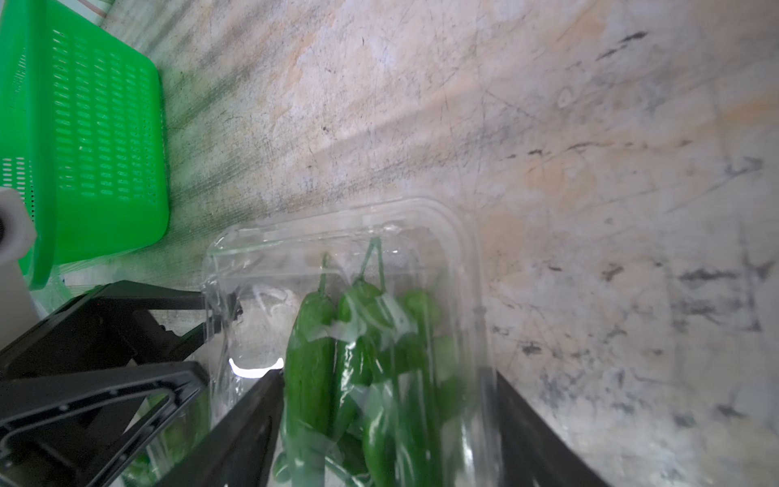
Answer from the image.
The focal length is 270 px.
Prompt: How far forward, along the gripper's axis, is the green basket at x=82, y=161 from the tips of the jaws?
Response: 168 millimetres

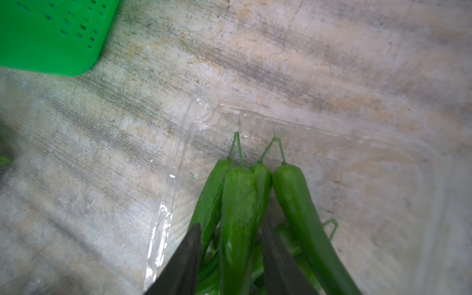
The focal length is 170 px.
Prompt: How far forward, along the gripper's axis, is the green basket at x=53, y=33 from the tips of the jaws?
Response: 85 millimetres

